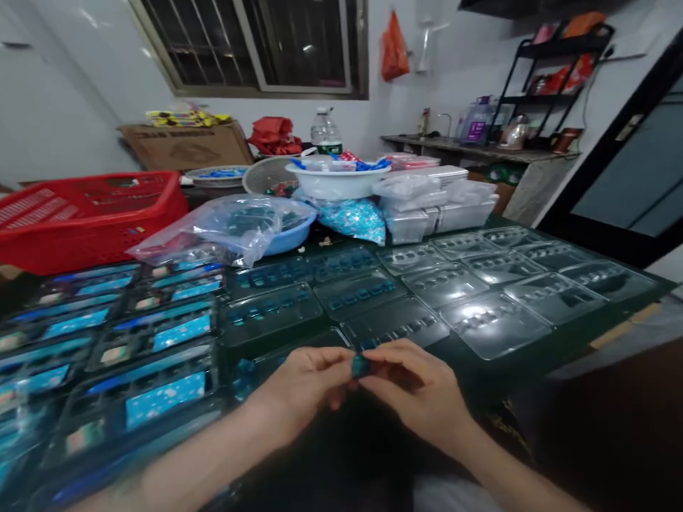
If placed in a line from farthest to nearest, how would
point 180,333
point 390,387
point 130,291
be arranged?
1. point 130,291
2. point 180,333
3. point 390,387

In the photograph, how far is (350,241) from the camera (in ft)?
1.978

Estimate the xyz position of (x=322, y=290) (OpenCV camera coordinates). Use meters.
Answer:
(-0.034, 0.088, 0.451)

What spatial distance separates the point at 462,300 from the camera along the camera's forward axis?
390mm

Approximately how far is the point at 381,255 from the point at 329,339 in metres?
0.278

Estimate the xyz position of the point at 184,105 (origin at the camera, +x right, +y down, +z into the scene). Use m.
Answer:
(-0.640, -0.839, 1.008)

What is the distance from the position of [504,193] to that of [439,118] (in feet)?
3.544

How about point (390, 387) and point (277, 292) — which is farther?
point (277, 292)

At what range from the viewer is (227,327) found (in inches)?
16.02

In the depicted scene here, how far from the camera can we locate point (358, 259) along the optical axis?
20.98 inches

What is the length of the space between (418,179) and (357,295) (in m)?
0.421

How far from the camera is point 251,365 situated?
0.328 meters

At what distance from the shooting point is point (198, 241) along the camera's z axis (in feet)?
1.548

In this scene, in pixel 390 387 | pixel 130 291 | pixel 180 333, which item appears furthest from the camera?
pixel 130 291

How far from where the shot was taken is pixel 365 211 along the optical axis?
0.576m

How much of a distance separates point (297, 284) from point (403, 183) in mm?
403

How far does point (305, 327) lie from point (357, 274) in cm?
16.8

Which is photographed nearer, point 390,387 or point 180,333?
point 390,387

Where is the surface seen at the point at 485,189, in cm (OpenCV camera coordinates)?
(40.1, -25.1, 57.3)

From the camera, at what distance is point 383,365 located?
0.231m

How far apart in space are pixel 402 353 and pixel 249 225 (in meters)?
0.386

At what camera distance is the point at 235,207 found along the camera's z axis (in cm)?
46.1
